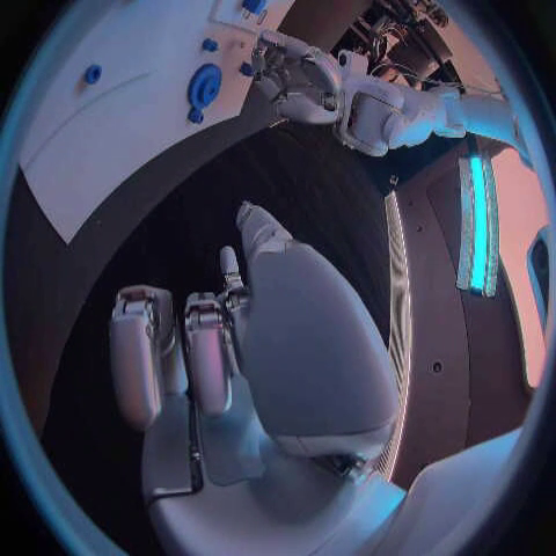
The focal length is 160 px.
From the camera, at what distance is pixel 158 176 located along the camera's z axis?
215 millimetres

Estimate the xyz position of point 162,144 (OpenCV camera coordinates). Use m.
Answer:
(-0.172, -0.166, 0.171)

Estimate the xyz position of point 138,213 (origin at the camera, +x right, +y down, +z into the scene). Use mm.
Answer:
(-254, -97, 218)

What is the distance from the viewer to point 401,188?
1.767 m

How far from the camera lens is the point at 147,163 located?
0.173 metres

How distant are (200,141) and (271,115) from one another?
345mm

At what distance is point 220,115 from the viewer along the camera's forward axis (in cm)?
24.3

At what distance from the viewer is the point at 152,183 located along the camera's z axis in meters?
0.211

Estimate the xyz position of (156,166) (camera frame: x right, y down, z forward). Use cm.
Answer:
(-20.0, -15.3, 19.6)

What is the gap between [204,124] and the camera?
22.5cm

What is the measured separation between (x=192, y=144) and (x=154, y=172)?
93 millimetres

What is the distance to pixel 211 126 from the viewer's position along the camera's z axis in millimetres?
256

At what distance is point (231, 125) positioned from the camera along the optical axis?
31.4 centimetres

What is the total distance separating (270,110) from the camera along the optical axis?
1.378ft
